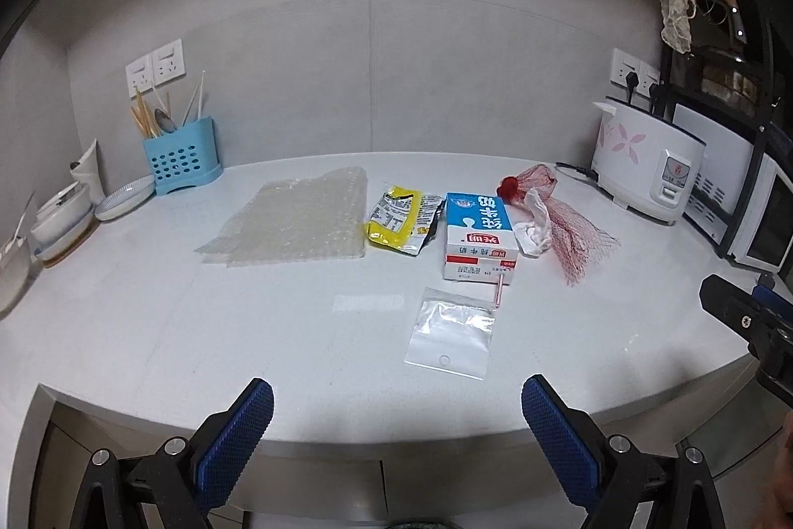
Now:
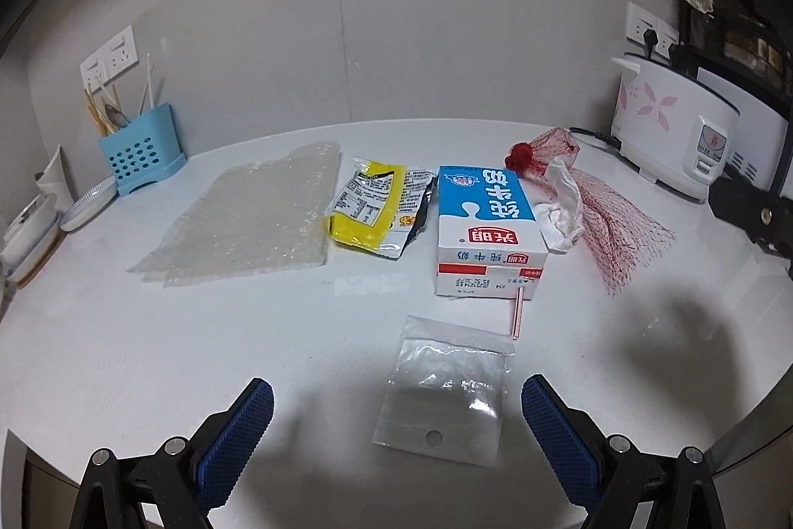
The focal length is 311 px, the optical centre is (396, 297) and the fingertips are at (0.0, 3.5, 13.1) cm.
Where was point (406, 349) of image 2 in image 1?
[425, 306]
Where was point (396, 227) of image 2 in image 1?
[415, 234]
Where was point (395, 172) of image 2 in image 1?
[414, 195]
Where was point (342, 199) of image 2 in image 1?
[376, 212]
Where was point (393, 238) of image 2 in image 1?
[413, 242]
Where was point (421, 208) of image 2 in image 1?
[433, 222]
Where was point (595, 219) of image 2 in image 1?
[560, 232]
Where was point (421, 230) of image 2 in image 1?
[433, 238]
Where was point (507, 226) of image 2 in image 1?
[493, 233]
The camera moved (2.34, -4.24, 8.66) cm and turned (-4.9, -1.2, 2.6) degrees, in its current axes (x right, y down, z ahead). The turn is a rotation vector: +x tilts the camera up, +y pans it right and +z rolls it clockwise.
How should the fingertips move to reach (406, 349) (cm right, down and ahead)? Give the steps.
In image 1: (425, 306)
Lens distortion: small
With the camera's turn undone = (425, 306) rotated by (4.9, 1.2, -2.6) degrees = (431, 278)
Disparity in y = 278 - 349 = -71 px
Pixels from centre = 278 - 297 = -19 px
Depth = (focal length · move down - pixels from centre · move ahead) / disparity = (311 · (-4.24) - (-19) · 8.66) / (-71) = (-1318.64 - (-164.54)) / (-71) = -1154.1 / (-71) = 16.3 cm
Right of the camera = (x - centre x) · depth / focal length = (406 - 396) · 16.3 / 311 = 0.5 cm
Down from the camera = (y - centre y) · depth / focal length = (349 - 297) · 16.3 / 311 = 2.7 cm
Offset = (right, down, depth) - fingertips = (0.5, 2.7, 16.3) - (0.0, 3.5, 13.1) = (0.5, -0.8, 3.2) cm
If I closed now, would that point be between the fingertips? no
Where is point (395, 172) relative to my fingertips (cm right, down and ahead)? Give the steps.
In image 1: (414, 195)
Lens distortion: small
With the camera's turn undone = (414, 195) rotated by (4.9, 1.2, -2.6) degrees = (416, 164)
Disparity in x = 416 - 395 = 21 px
Pixels from centre = 416 - 396 = 20 px
Depth = (focal length · move right - pixels from centre · move ahead) / disparity = (311 · 2.34 - 20 · 8.66) / 21 = (727.74 - 173.2) / 21 = 554.54 / 21 = 26.4 cm
Right of the camera ≈ 0.0 cm
Down from the camera ≈ -11.3 cm
Offset = (right, down, depth) - fingertips = (0.0, -11.3, 26.4) - (0.0, 3.5, 13.1) = (0.0, -14.8, 13.3) cm
If I closed now, would that point be between the fingertips? no
